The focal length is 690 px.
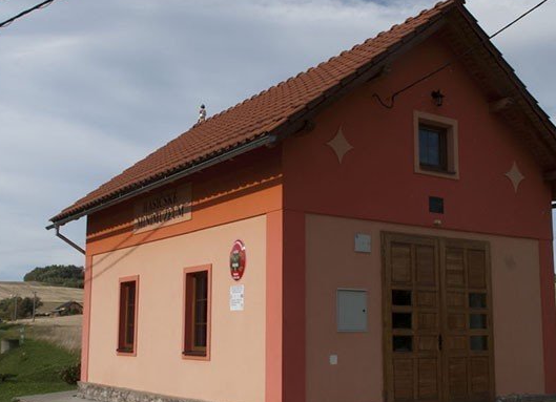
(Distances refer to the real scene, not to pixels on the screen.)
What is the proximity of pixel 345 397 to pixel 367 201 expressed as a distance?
2.92 metres

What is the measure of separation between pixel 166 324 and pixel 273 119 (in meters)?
4.47

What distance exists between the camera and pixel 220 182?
35.6 feet

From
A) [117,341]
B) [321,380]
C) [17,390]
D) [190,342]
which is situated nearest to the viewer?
[321,380]

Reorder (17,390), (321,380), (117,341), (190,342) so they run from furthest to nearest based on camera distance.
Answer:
1. (17,390)
2. (117,341)
3. (190,342)
4. (321,380)

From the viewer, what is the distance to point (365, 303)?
10040 millimetres

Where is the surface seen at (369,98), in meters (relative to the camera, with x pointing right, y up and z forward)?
(1.42, 1.59, 10.77)

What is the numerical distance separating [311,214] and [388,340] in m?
2.26

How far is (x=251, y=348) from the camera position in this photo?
31.6ft

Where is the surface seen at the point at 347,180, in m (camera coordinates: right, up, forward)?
(1.03, 0.31, 10.27)

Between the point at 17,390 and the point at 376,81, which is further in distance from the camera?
the point at 17,390

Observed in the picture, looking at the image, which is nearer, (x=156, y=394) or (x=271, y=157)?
(x=271, y=157)

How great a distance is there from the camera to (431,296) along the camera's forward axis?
35.6 ft

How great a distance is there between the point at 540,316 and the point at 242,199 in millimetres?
6076

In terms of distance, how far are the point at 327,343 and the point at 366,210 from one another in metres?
2.13

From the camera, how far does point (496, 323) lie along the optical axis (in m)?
11.6

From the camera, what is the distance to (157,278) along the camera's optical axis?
1240 cm

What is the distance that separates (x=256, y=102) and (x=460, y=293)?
5.78 meters

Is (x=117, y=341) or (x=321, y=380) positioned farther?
(x=117, y=341)

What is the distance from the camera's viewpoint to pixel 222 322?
10330mm

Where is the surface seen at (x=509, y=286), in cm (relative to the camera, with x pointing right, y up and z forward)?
(408, -150, 1205)

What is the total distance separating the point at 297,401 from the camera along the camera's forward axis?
9040 millimetres

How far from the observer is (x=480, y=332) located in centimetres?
1136
